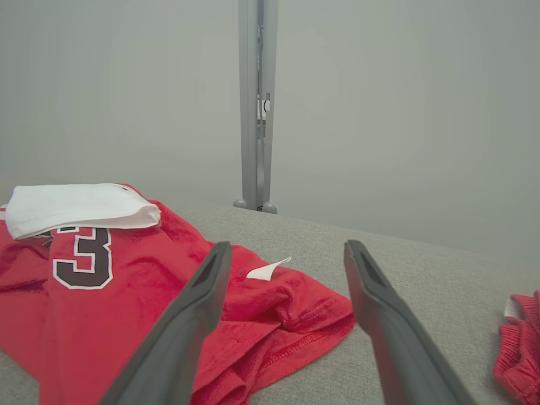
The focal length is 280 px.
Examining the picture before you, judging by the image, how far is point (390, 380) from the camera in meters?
0.061

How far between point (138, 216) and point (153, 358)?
215 millimetres

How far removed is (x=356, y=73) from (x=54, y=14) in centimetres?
71.6

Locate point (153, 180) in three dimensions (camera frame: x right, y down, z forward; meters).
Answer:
(-0.321, -0.058, 0.790)

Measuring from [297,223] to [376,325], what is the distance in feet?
1.027

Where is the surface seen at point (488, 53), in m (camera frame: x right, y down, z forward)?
(0.371, -0.254, 0.464)

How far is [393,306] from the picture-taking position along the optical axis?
0.070 metres

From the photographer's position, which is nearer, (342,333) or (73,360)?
(73,360)

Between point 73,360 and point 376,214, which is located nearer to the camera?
point 73,360

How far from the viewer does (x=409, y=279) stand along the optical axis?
0.899ft

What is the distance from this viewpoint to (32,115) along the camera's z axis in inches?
32.85

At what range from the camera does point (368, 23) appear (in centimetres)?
50.8

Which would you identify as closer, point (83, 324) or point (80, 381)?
point (80, 381)

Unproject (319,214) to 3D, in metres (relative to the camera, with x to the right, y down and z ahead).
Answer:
(0.121, 0.030, 0.679)

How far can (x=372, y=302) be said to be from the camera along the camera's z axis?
7.4 centimetres

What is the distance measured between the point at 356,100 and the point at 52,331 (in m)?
0.570

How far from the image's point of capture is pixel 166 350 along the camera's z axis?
62 millimetres

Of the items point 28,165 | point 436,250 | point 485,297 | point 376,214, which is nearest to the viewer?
point 485,297

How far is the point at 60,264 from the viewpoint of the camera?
0.213 m

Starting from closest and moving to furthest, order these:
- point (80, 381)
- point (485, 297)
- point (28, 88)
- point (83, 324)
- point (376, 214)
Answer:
point (80, 381) < point (83, 324) < point (485, 297) < point (376, 214) < point (28, 88)

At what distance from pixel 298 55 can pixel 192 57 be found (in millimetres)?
231

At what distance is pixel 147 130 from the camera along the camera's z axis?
732 millimetres

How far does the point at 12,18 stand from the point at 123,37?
13.52 inches
